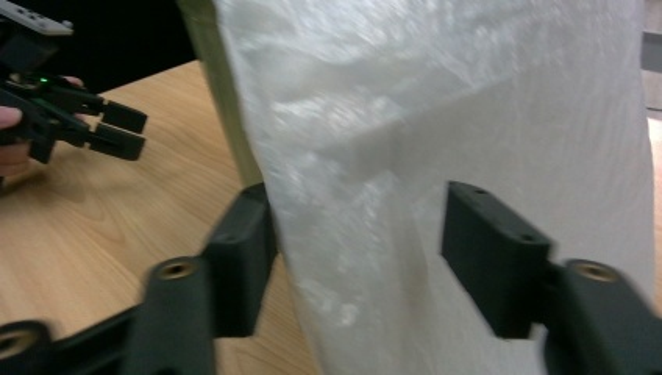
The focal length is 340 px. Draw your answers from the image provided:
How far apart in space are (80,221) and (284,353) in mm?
223

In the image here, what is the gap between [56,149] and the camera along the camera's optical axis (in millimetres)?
383

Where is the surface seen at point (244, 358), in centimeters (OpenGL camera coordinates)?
(-5.2, -10.4, -20.5)

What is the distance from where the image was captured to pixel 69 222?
0.29m

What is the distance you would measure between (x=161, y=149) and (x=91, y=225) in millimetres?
116

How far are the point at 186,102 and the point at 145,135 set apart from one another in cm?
8.6

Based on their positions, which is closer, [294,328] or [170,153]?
[294,328]

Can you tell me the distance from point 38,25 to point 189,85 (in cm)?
23.9

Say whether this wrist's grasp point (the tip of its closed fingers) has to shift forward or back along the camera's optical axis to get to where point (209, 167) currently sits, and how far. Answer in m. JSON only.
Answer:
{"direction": "forward", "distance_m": 0.238}

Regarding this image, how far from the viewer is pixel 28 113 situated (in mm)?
261

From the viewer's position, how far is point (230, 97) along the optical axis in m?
0.19

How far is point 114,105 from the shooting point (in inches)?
13.82

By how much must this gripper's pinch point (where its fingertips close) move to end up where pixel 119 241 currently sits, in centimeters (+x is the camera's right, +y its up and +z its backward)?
(-18.2, -3.8, -16.5)

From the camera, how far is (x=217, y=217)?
0.29 m

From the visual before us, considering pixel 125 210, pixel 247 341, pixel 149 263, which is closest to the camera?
pixel 247 341

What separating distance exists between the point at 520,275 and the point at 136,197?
13.05 inches

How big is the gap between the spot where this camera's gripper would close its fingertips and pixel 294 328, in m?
0.14

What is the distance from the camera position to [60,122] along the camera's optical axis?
27.4 cm

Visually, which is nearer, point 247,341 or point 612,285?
point 612,285

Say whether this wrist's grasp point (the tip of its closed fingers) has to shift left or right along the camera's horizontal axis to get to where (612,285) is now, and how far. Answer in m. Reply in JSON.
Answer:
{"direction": "right", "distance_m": 0.043}

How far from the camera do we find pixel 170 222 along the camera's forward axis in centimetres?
29.1

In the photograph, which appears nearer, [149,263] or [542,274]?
[542,274]

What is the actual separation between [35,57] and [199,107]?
18.8cm

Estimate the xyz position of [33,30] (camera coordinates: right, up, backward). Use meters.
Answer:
(-0.236, 0.125, -0.269)

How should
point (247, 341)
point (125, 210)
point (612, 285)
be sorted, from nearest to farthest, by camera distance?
point (612, 285)
point (247, 341)
point (125, 210)

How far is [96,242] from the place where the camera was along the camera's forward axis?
276 millimetres

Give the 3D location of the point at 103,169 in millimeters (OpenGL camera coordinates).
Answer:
(-235, 18, -351)
